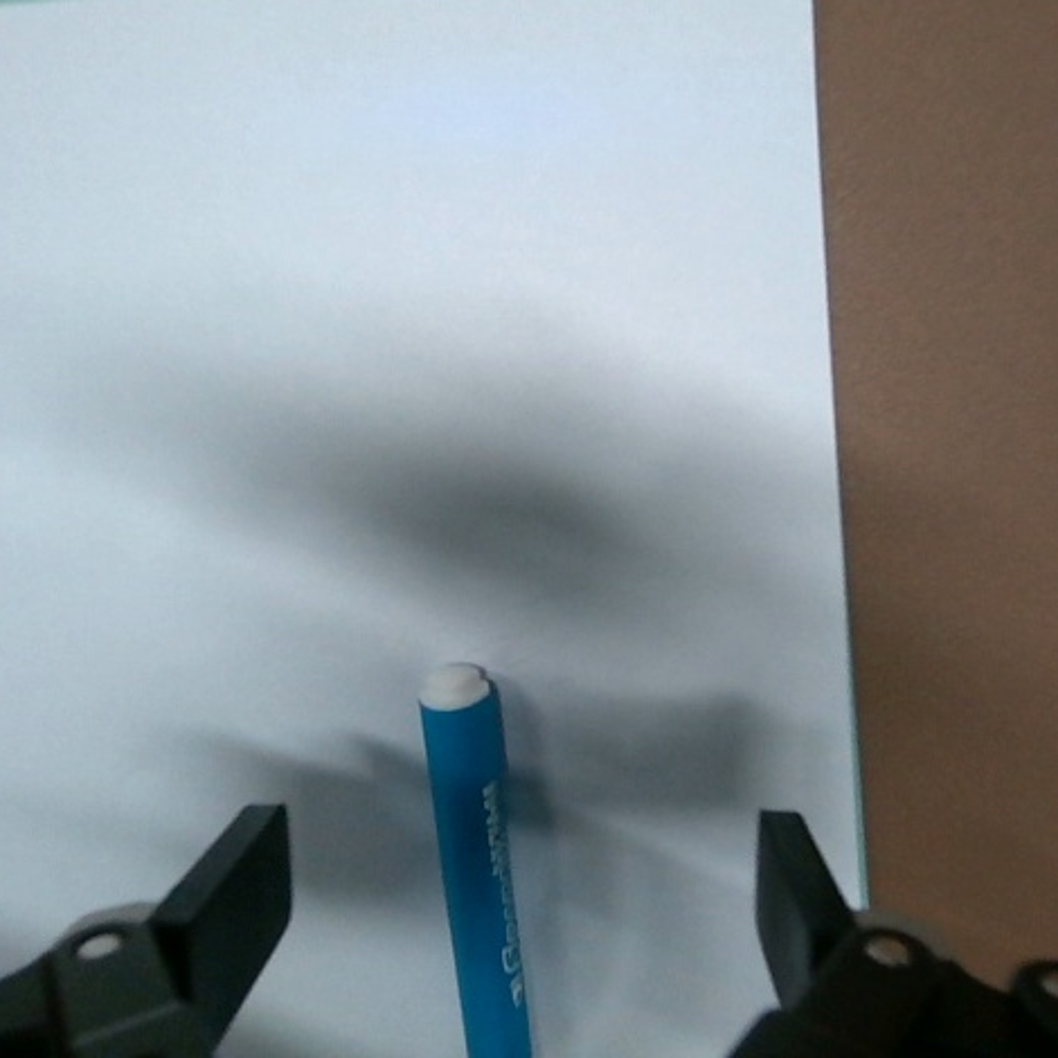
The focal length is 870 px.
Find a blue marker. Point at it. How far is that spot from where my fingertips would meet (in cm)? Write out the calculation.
Where the fingertips would meet: pixel (530, 838), depth: about 16.4 cm
Blue marker: pixel (460, 698), depth: about 18.7 cm
Ahead = object depth - fingertip depth = 18.7 - 16.4 = 2.3 cm
Right of the fingertips: about -1.7 cm
Down from the fingertips: about -2.2 cm
Total distance = sqrt(ahead^2 + right^2 + down^2) = sqrt(2.3^2 + (-1.7)^2 + (-2.2)^2) = 3.6 cm
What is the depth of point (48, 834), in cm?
20.0
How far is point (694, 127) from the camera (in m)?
0.18
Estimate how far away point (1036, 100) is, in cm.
17.9
